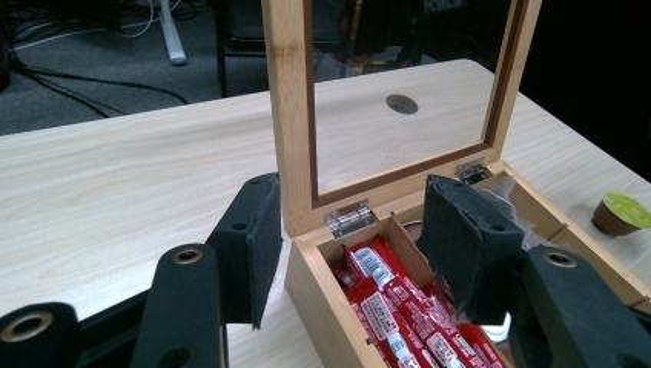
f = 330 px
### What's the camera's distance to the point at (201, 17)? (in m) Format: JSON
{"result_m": 1.876}

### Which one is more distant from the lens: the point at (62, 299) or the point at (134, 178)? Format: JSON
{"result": "point at (134, 178)"}

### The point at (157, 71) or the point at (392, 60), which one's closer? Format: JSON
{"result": "point at (392, 60)"}

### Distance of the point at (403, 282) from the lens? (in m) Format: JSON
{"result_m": 0.226}

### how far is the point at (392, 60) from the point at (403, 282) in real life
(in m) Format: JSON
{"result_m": 0.149}

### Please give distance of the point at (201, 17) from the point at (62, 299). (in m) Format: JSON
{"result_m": 1.995}

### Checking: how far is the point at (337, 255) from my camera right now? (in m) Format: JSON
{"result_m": 0.247}

